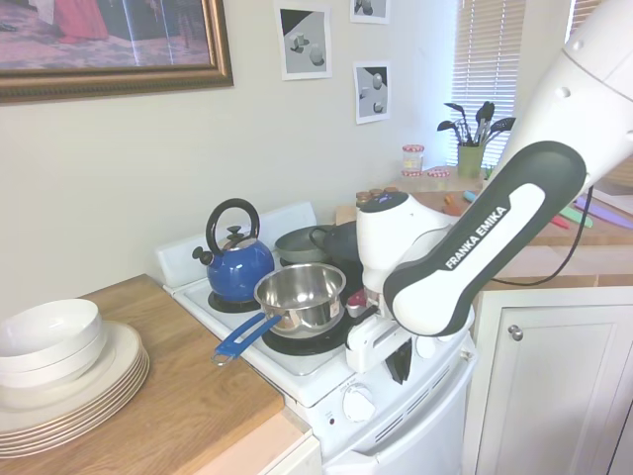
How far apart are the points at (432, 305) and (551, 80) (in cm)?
23.8
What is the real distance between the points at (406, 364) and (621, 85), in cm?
49.8
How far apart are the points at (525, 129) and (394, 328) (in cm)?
35.3
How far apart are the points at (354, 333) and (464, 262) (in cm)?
22.9
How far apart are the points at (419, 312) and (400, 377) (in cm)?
28.9
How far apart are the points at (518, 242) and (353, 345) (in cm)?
29.1
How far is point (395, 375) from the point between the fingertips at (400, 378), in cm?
2.1
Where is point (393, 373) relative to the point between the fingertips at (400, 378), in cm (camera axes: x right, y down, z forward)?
-1.5, -1.3, -1.2
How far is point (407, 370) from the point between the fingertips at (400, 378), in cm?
2.5
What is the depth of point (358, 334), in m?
0.561
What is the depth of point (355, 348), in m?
0.564
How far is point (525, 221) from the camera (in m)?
0.348
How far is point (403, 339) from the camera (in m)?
0.621
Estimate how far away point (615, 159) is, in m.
0.330
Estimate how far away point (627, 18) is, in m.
0.293
